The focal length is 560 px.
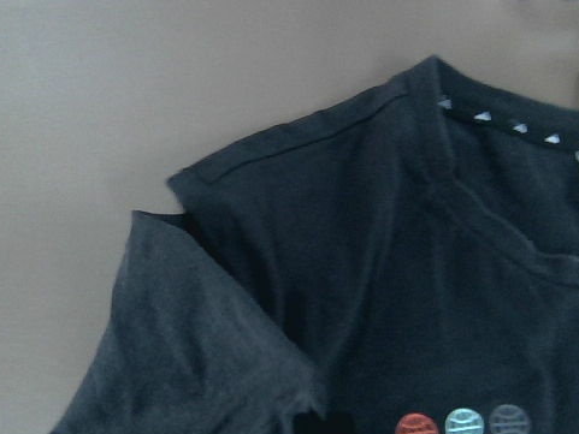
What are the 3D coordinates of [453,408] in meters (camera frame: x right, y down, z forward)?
(0.071, 0.083, 0.241)

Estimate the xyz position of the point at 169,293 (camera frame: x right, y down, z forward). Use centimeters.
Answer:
(-4.4, 2.8, 20.3)

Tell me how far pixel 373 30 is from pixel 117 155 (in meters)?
0.138

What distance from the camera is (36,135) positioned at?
25.4cm

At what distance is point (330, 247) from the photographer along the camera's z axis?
0.821 ft

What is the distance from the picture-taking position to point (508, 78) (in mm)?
280

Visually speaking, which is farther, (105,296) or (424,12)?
(424,12)

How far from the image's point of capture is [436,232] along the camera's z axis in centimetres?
26.1

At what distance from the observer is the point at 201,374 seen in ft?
0.650

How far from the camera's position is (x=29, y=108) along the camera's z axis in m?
0.257

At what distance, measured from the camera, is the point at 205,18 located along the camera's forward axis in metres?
0.275

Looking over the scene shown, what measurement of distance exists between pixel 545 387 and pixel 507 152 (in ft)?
0.359

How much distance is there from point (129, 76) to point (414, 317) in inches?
6.80

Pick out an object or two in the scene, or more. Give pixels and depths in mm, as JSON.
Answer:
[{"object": "collar", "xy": [520, 134], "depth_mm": 269}]

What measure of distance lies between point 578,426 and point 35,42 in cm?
30.4

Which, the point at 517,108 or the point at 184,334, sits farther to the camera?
the point at 517,108

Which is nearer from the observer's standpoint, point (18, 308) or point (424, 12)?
point (18, 308)

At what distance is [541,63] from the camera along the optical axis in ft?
0.930
